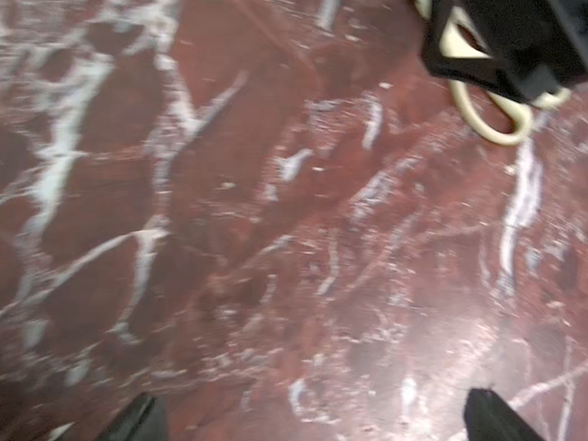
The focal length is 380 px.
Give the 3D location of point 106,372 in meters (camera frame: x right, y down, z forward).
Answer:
(-0.098, 0.074, 0.214)

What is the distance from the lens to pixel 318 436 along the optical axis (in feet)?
0.703

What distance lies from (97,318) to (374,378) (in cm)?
15.6

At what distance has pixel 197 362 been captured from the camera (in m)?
0.217

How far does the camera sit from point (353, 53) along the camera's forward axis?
0.256 m

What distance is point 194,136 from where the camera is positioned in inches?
9.42

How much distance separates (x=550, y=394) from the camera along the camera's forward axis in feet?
0.740

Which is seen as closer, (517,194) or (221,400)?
(221,400)

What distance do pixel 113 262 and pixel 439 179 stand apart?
0.669 ft

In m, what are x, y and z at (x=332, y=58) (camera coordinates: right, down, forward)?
(0.027, -0.106, 0.255)

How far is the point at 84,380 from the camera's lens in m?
0.213

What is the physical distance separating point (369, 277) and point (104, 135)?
18.1cm

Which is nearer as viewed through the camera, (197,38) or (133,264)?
(133,264)

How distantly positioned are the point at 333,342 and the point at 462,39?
0.208 m

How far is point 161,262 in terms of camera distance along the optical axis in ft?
0.738

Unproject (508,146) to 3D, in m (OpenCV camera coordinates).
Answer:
(0.148, -0.048, 0.252)

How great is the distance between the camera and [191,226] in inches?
9.04

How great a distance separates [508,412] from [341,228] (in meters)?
0.157

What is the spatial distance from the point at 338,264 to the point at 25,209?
0.599 feet

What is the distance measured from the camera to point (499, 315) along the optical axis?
0.760 ft
